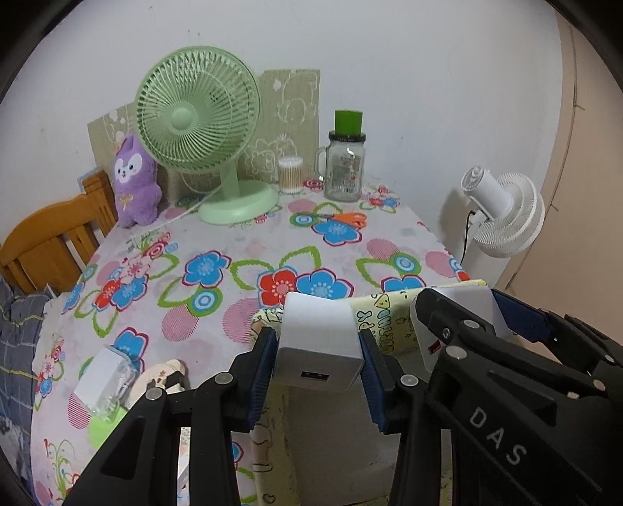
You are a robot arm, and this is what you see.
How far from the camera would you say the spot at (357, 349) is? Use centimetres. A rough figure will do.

Looks like 10 cm.

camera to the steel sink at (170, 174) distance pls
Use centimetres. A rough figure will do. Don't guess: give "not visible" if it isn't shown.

not visible

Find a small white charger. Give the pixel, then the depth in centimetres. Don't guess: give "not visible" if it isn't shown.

(317, 342), 10 cm

